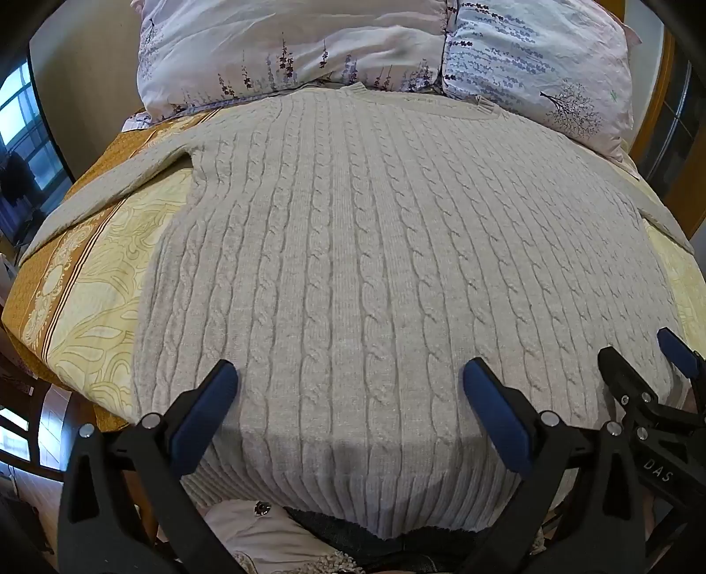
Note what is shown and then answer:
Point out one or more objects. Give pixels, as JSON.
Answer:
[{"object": "cream cable-knit sweater", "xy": [374, 264]}, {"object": "window", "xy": [22, 132]}, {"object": "bed", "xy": [88, 300]}]

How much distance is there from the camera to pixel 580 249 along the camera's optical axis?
0.147 meters

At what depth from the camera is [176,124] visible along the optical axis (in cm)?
30.1

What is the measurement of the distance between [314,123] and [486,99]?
0.872 feet

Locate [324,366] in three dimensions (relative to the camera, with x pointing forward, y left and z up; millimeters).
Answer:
(107, 11, -31)

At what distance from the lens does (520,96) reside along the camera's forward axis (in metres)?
0.264

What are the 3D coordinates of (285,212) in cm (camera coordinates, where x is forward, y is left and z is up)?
(15.7, 4.0, 4.6)

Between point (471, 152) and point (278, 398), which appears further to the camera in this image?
point (471, 152)

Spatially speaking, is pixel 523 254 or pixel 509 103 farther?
pixel 509 103

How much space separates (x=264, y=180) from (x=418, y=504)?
21.1 cm

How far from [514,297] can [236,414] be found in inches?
5.66

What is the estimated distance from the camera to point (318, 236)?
14.6 centimetres

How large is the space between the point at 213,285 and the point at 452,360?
121mm

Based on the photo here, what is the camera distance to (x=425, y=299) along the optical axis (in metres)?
0.124

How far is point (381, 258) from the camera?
0.137 metres

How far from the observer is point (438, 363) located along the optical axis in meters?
0.107

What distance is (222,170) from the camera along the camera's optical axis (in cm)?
18.1

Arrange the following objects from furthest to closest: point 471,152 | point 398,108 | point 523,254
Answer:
point 398,108, point 471,152, point 523,254
